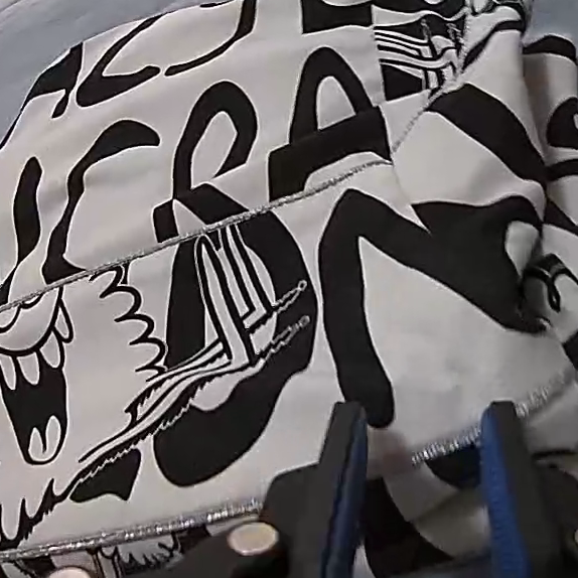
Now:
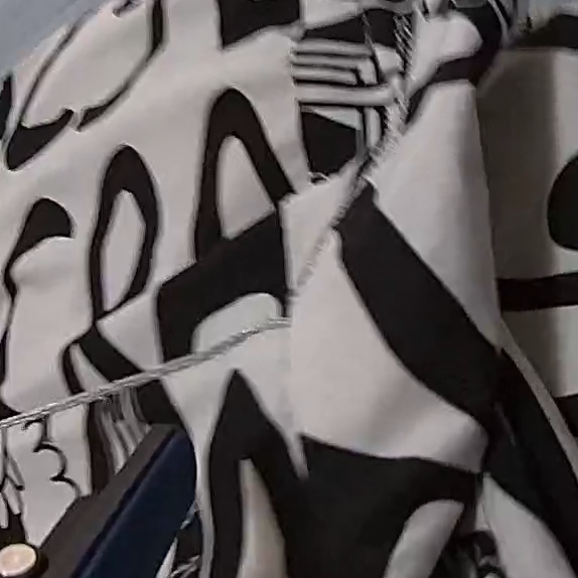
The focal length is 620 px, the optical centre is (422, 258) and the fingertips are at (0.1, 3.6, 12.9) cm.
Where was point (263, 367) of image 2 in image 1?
[374, 183]
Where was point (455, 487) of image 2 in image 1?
[533, 220]
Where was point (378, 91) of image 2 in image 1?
[435, 61]
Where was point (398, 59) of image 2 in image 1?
[451, 42]
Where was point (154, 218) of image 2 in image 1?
[251, 124]
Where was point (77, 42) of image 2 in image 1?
[158, 25]
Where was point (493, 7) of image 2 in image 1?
[522, 7]
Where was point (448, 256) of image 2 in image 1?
[517, 108]
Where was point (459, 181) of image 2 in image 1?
[519, 76]
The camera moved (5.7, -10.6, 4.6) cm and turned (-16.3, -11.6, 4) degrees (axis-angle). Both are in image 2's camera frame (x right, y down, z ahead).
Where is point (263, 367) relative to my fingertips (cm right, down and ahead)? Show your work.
Same point in image 1: (374, 183)
Lens distortion: small
Corrected for the turn = (374, 183) rotated by (16.3, 11.6, -4) degrees = (490, -10)
Shift in y = -10 - 367 = -377 px
Pixels from centre = -10 - 258 = -268 px
Depth = (focal length * move down - pixels from centre * move ahead) / shift = (620 * (-10.6) - (-268) * 4.6) / (-377) = (-6572 - (-1232.8)) / (-377) = -5339.2 / (-377) = 14.2 cm
Right of the camera ~ -3.8 cm
Down from the camera ~ 2.6 cm
Offset = (right, down, depth) - fingertips = (-3.8, 2.6, 14.2) - (0.1, 3.6, 12.9) = (-3.9, -1.0, 1.3) cm
If I closed now, would that point be between the fingertips? no
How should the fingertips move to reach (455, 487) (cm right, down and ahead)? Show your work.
Same point in image 1: (533, 220)
Lens distortion: small
Corrected for the turn = (533, 220) rotated by (16.3, 11.6, -4) degrees = (672, 12)
Shift in y = 12 - 487 = -475 px
Pixels from centre = 12 - 258 = -246 px
Depth = (focal length * move down - pixels from centre * move ahead) / shift = (620 * (-10.6) - (-246) * 4.6) / (-475) = (-6572 - (-1131.6)) / (-475) = -5440.4 / (-475) = 11.5 cm
Right of the camera ~ 0.6 cm
Down from the camera ~ 4.5 cm
Offset = (right, down, depth) - fingertips = (0.6, 4.5, 11.5) - (0.1, 3.6, 12.9) = (0.5, 0.9, -1.4) cm
If I closed now, would that point be between the fingertips? yes
